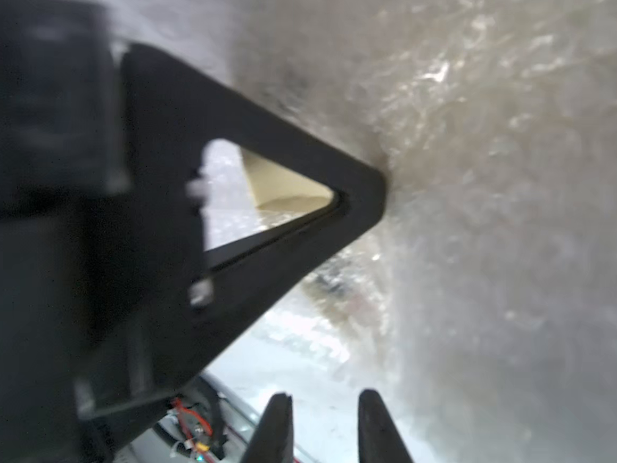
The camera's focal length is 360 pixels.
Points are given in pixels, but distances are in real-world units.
Operator: what is distance between the spot at (x=165, y=57) and the spot at (x=613, y=224)
Robot: 10.2 centimetres or so.
Operator: depth from camera for the spot at (x=564, y=369)
Robot: It's roughly 10.1 centimetres from the lens.
Operator: Which would the camera see as farther away: the spot at (x=165, y=57) or the spot at (x=580, y=321)?
Robot: My answer is the spot at (x=580, y=321).
